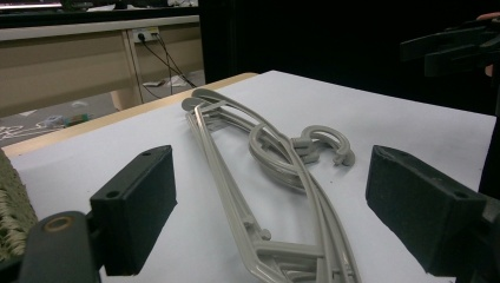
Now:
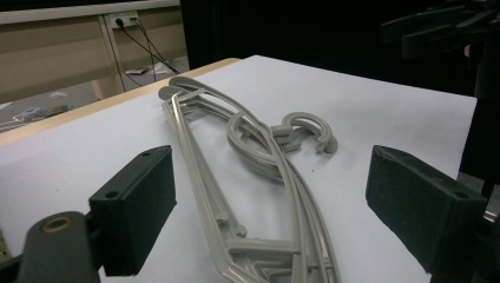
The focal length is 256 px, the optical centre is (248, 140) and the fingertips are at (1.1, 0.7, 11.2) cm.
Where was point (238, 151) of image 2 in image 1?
[260, 160]
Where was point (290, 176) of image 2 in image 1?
[311, 185]
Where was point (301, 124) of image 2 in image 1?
[319, 137]
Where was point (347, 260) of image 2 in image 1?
[367, 268]
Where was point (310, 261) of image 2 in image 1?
[333, 266]
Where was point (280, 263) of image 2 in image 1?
[304, 266]
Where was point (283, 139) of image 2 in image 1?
[302, 151]
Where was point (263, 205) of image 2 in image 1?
[284, 213]
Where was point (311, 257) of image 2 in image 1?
[334, 263]
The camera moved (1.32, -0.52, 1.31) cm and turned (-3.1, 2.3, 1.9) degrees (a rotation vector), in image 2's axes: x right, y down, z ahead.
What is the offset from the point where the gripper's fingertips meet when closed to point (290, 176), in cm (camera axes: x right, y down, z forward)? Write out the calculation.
Same point in image 1: (311, 185)
Lens distortion: small
With the camera's turn undone = (311, 185) rotated by (3.1, -2.3, -1.9) degrees = (301, 169)
Parallax in x = 301 − 290 = 11 px
Pixels from centre = 301 − 248 = 53 px
Depth = (focal length × move right − pixels from centre × move ahead) ÷ parallax = (256 × 1.32 − 53 × 1.31) ÷ 11 = (337.92 − 69.43) ÷ 11 = 268.49 ÷ 11 = 24.4 cm
Right of the camera = (x − centre x) × depth ÷ focal length = (290 − 248) × 24.4 ÷ 256 = 4.0 cm
Down from the camera = (y − centre y) × depth ÷ focal length = (176 − 140) × 24.4 ÷ 256 = 3.4 cm
From the fingertips = (right, down, depth) − fingertips = (4.0, 3.4, 24.4) − (1.1, 0.7, 11.2) = (2.9, 2.7, 13.2) cm
If I closed now, would that point be between the fingertips? no
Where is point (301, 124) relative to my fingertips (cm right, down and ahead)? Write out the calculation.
Same point in image 1: (319, 137)
Lens distortion: small
With the camera's turn undone = (319, 137) rotated by (3.1, -2.3, -1.9) degrees = (308, 121)
Parallax in x = 308 − 301 = 7 px, too small to triangulate
Depth ≈ 35.5 cm
Right of the camera = (x − centre x) × depth ÷ focal length = (301 − 248) × 35.5 ÷ 256 = 7.3 cm
Down from the camera = (y − centre y) × depth ÷ focal length = (124 − 140) × 35.5 ÷ 256 = -2.2 cm
From the fingertips = (right, down, depth) − fingertips = (7.3, -2.2, 35.5) − (1.1, 0.7, 11.2) = (6.2, -2.9, 24.3) cm
If I closed now, would that point be between the fingertips? no
